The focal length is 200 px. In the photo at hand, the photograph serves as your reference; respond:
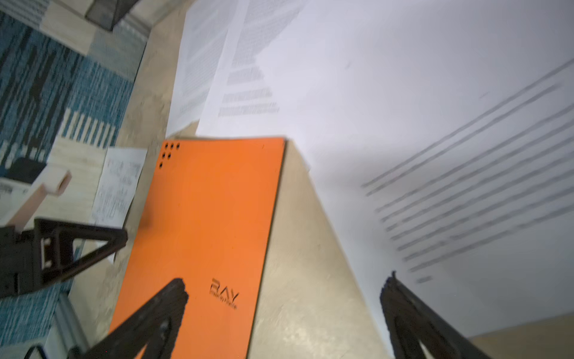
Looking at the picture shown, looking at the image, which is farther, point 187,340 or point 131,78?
point 131,78

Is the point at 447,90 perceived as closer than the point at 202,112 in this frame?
Yes

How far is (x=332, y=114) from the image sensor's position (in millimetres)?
179

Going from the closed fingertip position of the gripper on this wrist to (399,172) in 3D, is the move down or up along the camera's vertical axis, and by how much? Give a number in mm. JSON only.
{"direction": "up", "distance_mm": 54}

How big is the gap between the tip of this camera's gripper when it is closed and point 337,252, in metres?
0.069

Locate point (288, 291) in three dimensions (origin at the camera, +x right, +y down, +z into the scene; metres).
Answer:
(0.004, 0.087, 0.165)

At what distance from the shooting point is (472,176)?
0.118m

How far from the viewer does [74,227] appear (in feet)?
0.760

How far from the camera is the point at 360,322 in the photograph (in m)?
0.133

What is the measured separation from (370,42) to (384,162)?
0.103 metres

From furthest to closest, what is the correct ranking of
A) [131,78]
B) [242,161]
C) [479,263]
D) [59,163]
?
[131,78] → [59,163] → [242,161] → [479,263]

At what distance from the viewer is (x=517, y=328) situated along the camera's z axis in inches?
3.82

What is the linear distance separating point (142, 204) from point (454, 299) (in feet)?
1.400

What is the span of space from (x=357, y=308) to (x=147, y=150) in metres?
0.439

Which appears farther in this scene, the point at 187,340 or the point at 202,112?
the point at 202,112

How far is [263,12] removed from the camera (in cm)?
27.7

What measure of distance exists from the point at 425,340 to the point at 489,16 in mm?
183

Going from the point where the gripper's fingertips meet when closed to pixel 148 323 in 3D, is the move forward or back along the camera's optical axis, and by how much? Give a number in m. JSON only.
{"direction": "back", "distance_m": 0.025}

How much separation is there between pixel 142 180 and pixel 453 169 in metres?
0.455

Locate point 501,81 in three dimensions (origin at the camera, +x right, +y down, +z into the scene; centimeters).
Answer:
(12.9, -5.3, 12.0)

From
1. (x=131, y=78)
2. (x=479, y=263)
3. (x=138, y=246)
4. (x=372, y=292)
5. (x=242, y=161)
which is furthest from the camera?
(x=131, y=78)

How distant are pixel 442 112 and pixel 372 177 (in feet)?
0.191

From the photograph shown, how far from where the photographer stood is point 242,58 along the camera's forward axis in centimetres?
28.0

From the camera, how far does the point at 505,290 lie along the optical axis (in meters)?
0.101

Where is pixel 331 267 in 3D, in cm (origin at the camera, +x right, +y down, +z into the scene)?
(3.5, 6.3, 15.0)

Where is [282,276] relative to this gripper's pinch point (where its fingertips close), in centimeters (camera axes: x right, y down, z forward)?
(0.0, 2.8, 7.7)

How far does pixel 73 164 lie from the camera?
1.736ft
